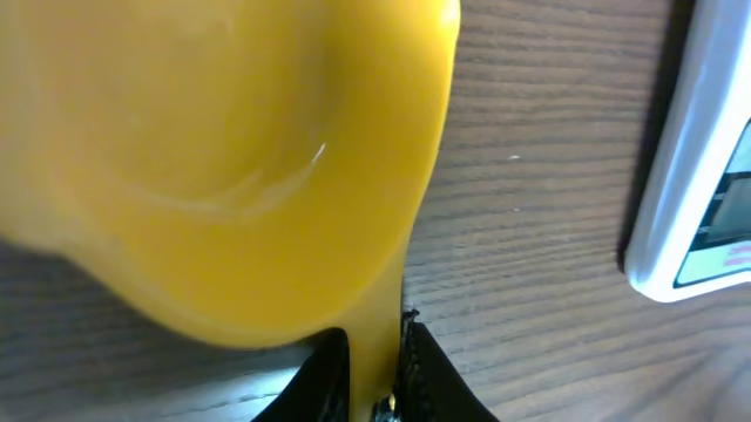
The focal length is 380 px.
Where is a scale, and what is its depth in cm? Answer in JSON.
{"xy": [689, 247], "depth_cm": 11.1}
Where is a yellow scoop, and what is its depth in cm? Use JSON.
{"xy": [223, 123], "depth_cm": 6.9}
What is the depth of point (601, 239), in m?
0.122
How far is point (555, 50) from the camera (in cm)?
9.5
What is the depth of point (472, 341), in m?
0.112
